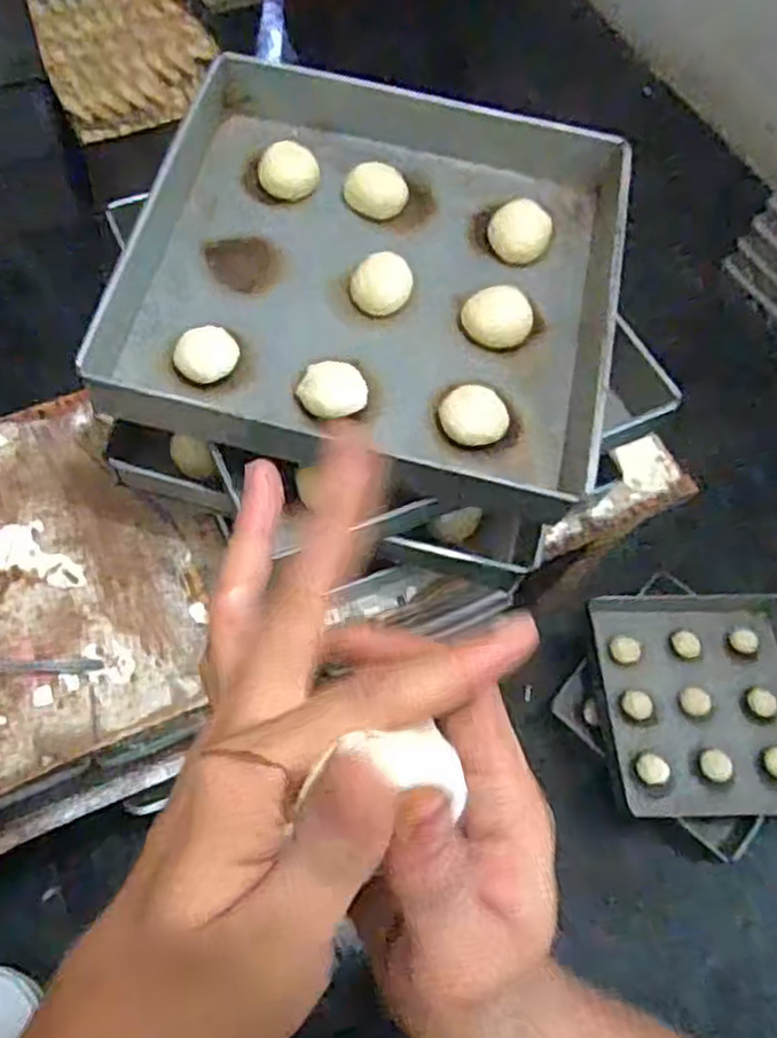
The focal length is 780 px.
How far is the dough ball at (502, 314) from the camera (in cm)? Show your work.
Edge pixels: (458, 317), (535, 317)
Actual span ≈ 7.0 cm
Apparent span = 535 - 458 = 77 px
Distance from the camera = focal length · actual span / apparent span = 780 · 7.0 / 77 = 70.9 cm
